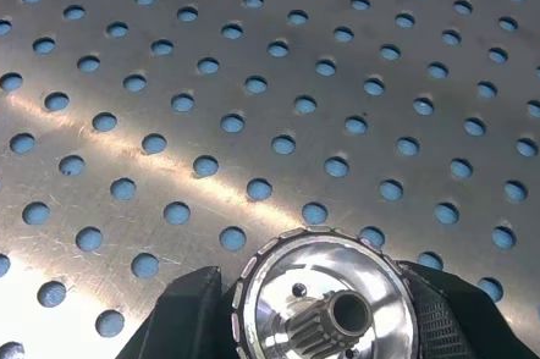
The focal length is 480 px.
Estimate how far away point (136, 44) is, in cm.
14.7
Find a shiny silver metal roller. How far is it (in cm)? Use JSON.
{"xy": [328, 346], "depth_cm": 8.6}
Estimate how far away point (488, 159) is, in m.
0.139
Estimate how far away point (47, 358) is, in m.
0.106
